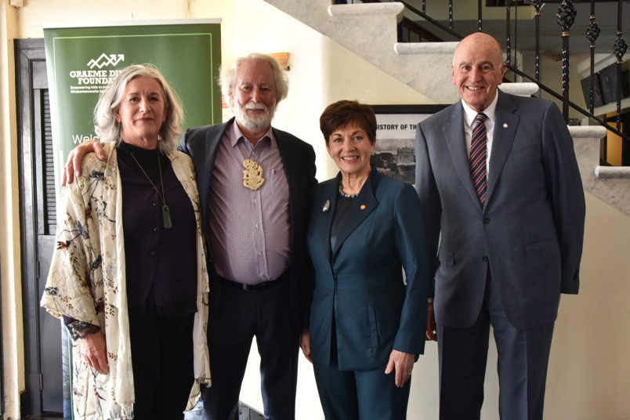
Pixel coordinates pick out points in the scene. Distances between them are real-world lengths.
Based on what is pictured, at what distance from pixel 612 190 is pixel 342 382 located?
1.68 metres

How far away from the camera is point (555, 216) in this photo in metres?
1.78

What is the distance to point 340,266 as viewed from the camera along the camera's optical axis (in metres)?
1.70

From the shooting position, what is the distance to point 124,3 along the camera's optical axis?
131 inches

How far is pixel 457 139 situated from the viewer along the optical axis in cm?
181

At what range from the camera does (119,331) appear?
1.59m

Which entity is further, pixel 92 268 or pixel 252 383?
pixel 252 383

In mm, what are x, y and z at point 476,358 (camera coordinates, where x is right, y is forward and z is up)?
(588, 1867, -542)

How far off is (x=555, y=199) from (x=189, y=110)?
6.70ft

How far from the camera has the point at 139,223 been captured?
1.63 m

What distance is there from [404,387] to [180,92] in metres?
2.09

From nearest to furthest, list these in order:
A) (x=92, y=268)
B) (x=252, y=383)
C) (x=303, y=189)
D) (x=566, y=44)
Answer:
(x=92, y=268)
(x=303, y=189)
(x=566, y=44)
(x=252, y=383)

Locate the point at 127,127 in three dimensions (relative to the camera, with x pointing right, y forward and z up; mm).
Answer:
(-628, 1710, 276)

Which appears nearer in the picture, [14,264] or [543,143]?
[543,143]

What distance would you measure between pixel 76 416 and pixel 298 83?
1.85 metres

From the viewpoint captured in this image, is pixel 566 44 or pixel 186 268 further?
pixel 566 44

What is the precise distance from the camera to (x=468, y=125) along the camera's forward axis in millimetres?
1842

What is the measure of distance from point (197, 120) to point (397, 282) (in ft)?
5.75

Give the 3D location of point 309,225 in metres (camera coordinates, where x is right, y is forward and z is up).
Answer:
(-0.02, 1.85, -0.06)

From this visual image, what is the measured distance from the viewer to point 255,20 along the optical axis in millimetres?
2770

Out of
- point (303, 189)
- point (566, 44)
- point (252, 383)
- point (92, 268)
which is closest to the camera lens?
point (92, 268)

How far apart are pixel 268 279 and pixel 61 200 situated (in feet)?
2.43

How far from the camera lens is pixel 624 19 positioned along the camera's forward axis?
589 centimetres
